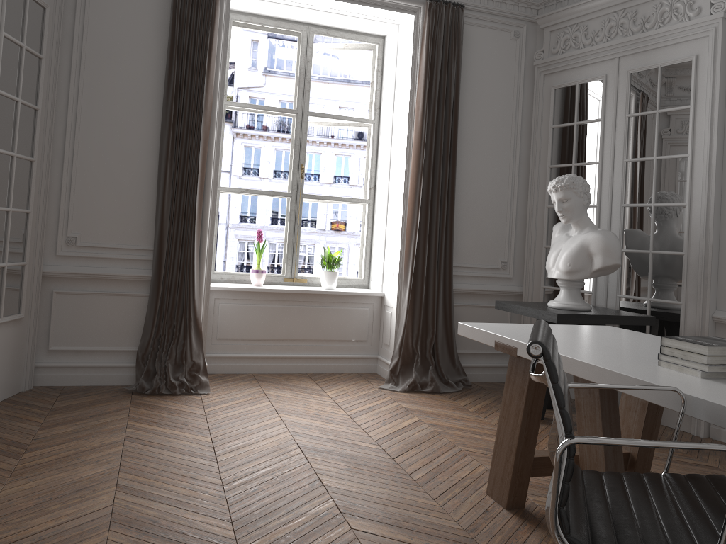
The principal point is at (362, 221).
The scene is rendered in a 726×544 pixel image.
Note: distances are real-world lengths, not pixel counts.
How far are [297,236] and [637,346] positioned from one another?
3.35m

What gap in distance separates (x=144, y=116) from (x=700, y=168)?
12.6 feet

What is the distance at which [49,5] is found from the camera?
160 inches

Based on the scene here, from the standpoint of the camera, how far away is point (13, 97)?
3.71 meters

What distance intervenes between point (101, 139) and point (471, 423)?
3171 millimetres

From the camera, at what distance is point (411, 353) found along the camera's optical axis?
4939 mm

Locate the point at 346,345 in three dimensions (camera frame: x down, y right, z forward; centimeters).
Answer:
(105, -14, 530)

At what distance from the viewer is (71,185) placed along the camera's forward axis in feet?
14.2

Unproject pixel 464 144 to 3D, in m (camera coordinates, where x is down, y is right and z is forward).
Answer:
(-0.64, 0.86, 5.28)

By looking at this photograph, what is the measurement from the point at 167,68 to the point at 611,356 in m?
3.55

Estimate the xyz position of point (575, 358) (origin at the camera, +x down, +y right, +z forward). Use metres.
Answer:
(0.49, 0.75, 2.22)

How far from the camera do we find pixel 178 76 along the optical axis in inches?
177

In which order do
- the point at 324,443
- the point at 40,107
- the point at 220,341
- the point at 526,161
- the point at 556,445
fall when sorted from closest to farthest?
1. the point at 556,445
2. the point at 324,443
3. the point at 40,107
4. the point at 220,341
5. the point at 526,161

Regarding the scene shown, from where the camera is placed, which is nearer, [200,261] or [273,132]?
[200,261]

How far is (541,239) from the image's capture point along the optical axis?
523 cm

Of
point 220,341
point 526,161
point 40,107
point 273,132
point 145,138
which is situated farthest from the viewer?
point 273,132

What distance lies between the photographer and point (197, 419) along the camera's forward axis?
12.2ft

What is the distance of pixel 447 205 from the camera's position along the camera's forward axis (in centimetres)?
513

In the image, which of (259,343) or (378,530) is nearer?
(378,530)

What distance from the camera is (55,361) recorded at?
14.1ft

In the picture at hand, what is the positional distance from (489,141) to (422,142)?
69 centimetres

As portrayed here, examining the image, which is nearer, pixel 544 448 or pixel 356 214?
pixel 544 448

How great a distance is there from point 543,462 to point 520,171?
3122mm
